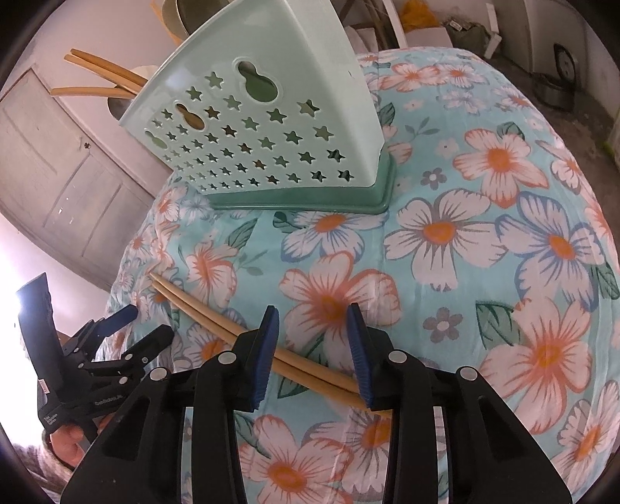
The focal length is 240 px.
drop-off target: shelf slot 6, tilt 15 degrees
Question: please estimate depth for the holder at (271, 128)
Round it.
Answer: 4 inches

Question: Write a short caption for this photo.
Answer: Two thin wooden sticks lie on a floral tablecloth near a pale green utensil holder with star-shaped holes.

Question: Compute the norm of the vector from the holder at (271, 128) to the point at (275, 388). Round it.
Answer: 5 inches

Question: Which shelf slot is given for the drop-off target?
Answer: Slot 6

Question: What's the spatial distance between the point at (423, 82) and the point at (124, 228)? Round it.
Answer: 77 inches

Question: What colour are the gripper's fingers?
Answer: Black

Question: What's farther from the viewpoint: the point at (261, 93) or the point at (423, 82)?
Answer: The point at (423, 82)

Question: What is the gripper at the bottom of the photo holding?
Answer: Nothing, its fingers are open

